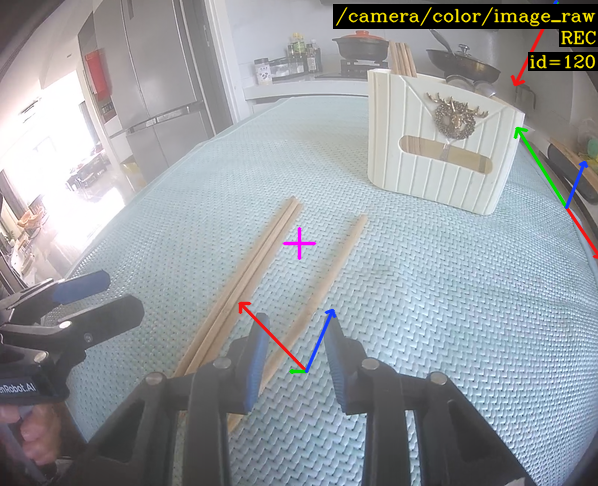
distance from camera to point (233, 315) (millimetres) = 152
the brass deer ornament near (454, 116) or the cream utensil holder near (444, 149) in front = brass deer ornament
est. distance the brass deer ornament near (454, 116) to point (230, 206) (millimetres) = 243
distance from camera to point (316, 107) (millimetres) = 503
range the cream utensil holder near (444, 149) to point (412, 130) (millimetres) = 35
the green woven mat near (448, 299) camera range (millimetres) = 138
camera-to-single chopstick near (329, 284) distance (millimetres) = 161
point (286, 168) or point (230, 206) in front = point (230, 206)
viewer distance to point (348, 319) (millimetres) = 140
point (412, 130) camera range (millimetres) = 163
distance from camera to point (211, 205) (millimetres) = 253
